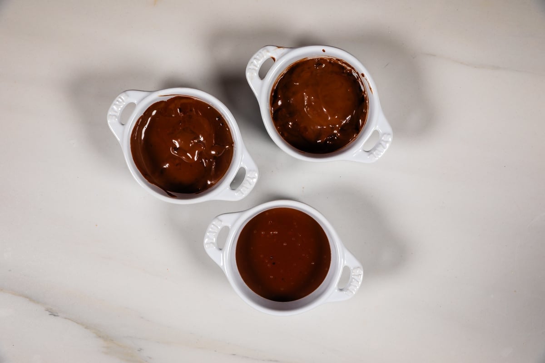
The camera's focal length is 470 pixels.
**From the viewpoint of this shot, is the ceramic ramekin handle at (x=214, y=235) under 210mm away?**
No

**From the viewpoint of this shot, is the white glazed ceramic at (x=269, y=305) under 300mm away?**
No

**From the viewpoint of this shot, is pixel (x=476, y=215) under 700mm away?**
Yes

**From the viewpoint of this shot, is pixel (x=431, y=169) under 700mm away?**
Yes

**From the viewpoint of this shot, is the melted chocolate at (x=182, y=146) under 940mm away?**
Yes

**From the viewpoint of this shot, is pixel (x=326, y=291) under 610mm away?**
Yes

